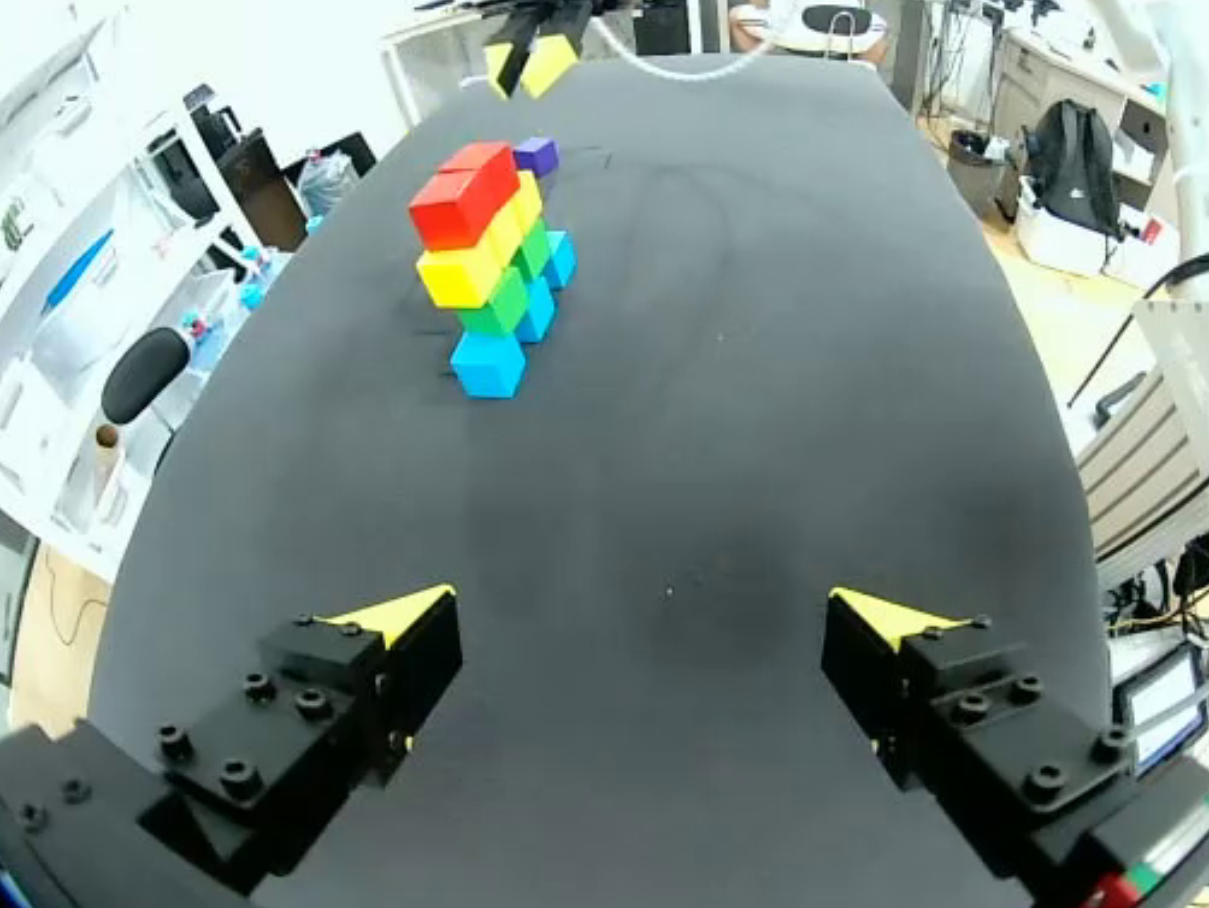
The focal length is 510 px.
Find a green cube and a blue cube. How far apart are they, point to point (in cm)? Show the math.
Green cube: at (502, 314), depth ≈ 26.8 cm
Blue cube: at (485, 362), depth ≈ 27.1 cm
Offset across the image ≈ 2.8 cm
Depth offset = 27.1 - 26.8 = 0.3 cm
Straight-line distance = sqrt(offset across the image^2 + depth offset^2) = sqrt(2.8^2 + 0.3^2) = 2.8 cm
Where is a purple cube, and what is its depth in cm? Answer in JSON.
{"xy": [538, 152], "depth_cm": 42.9}
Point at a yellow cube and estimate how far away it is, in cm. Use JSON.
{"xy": [528, 201], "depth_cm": 28.0}
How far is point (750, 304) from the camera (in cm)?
31.5
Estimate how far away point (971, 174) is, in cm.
143.3
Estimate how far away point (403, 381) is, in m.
0.313
